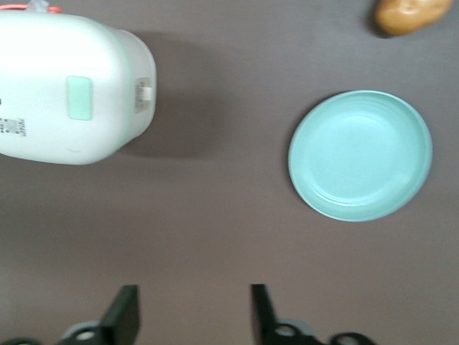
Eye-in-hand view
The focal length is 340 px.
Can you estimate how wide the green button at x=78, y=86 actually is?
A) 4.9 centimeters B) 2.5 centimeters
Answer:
B)
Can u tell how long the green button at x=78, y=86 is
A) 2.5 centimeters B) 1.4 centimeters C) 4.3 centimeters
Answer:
C)
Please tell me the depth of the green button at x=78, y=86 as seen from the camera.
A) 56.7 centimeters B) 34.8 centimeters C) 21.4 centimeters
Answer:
B)
